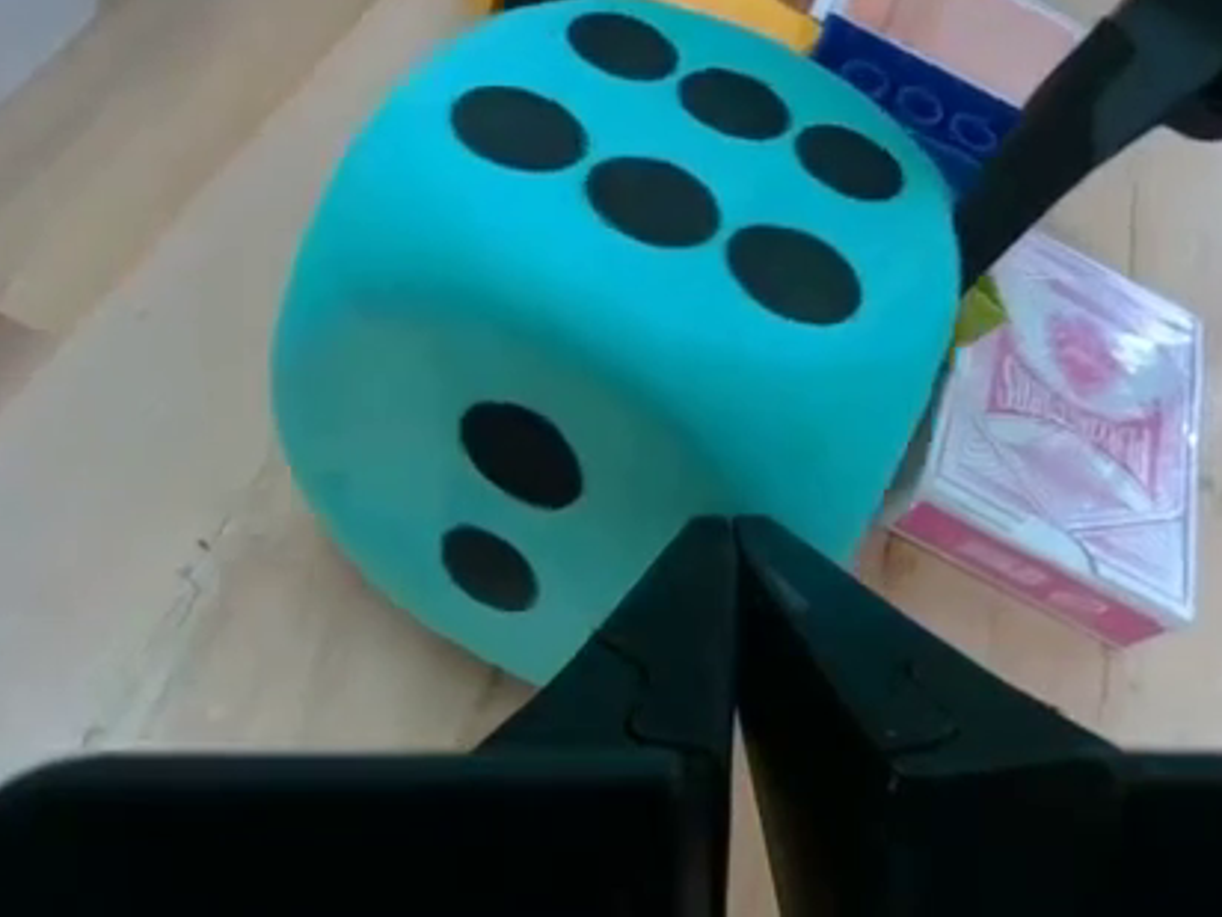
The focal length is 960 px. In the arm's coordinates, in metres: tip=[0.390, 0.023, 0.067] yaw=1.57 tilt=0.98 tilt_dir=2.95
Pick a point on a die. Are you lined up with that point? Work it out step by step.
Die: at (585, 413)
Where the gripper would land if it went straight down: (594, 734)
Error right in the image ≈ -0.019 m
Error up in the image ≈ 0.013 m
Image right, in the arm's axes = (cos(yaw), sin(yaw)) = (cos(1.57), sin(1.57)) = (0.001, 1.000)
Image up, in the arm's axes = (-sin(yaw), cos(yaw)) = (-1.000, 0.001)
Move = error right × image right + error up × image up = -0.019 × (0.001, 1.000) + 0.013 × (-1.000, 0.001) = (-0.013, -0.019) m
New position = tip + move = (0.390, 0.023) + (-0.013, -0.019) = (0.377, 0.004) m
Distance to move = √((-0.013)² + (-0.019)²) = 0.023 m
Lined up (within 0.02 m)? 0.023 ≥ 0.02, so no
